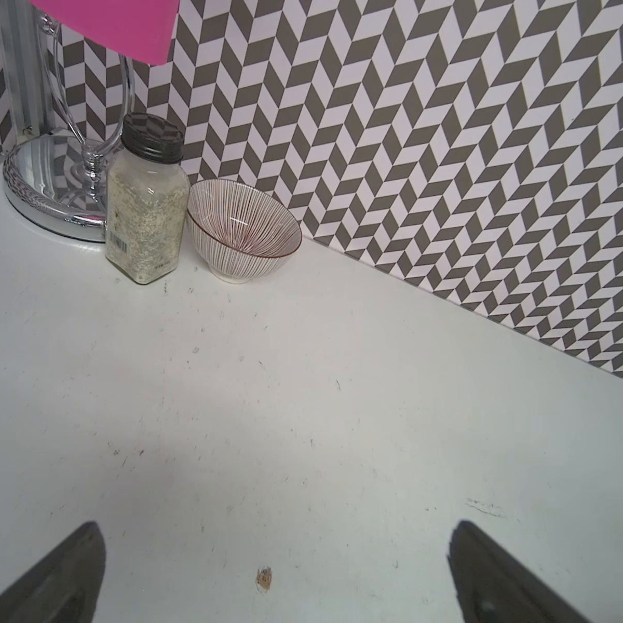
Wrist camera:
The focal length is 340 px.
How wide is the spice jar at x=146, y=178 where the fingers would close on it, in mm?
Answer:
It's about 61mm across.
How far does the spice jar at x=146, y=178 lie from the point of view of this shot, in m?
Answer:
The depth is 0.251m.
